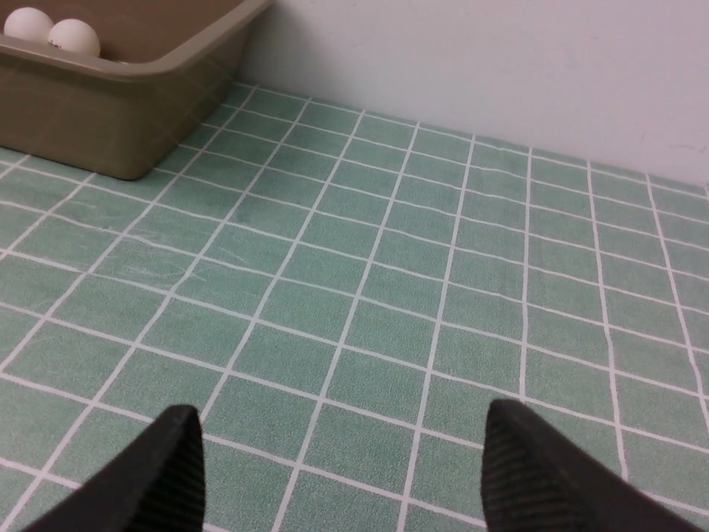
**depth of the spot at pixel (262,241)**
41.1 cm

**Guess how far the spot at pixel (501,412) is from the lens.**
11.2 cm

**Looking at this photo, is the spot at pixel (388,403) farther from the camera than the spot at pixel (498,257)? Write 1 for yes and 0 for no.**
0

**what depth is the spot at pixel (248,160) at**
48.6 cm

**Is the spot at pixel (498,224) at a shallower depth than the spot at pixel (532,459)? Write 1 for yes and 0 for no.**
0

